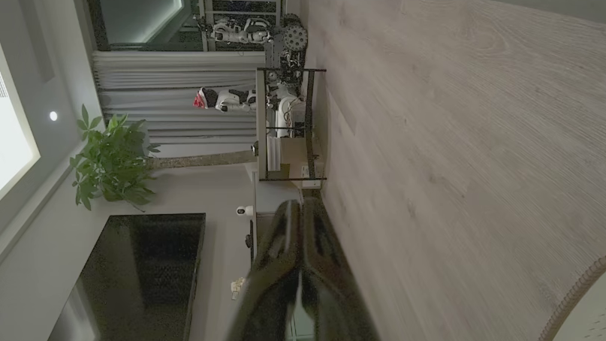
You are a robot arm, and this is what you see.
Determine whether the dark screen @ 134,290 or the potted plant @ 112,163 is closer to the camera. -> dark screen
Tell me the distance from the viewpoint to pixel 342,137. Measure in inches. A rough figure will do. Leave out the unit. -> 83
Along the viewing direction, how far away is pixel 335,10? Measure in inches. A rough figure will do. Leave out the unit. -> 85
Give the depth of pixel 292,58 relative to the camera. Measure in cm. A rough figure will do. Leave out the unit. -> 348
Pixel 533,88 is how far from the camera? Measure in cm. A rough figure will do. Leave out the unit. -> 66
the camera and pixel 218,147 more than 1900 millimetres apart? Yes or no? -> yes
